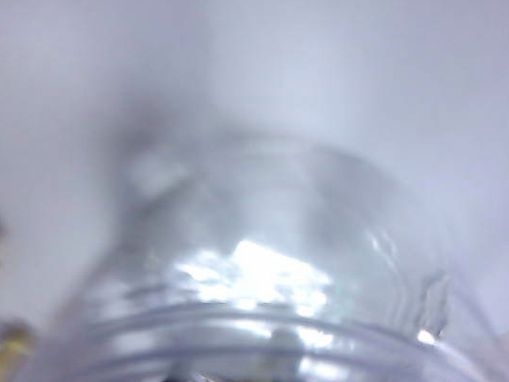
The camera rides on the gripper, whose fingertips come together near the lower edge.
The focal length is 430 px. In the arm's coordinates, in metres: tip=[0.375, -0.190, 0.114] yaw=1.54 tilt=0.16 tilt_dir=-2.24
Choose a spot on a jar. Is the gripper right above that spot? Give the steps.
Jar: at (281, 289)
Going straight down, the gripper lands at: (261, 294)
Error right in the image: about 0.006 m
Error up in the image: about 0.002 m
Image right, in the arm's axes = (cos(yaw), sin(yaw)) = (cos(1.54), sin(1.54)) = (0.031, 1.000)
Image up, in the arm's axes = (-sin(yaw), cos(yaw)) = (-1.000, 0.031)
Move = error right * image right + error up * image up = 0.006 * (0.031, 1.000) + 0.002 * (-1.000, 0.031) = (-0.002, 0.006) m
New position = tip + move = (0.375, -0.190) + (-0.002, 0.006) = (0.373, -0.184) m
Distance to move = sqrt((-0.002)^2 + 0.006^2) = 0.006 m
Lined up (within 0.02 m)? 0.006 < 0.02, so yes
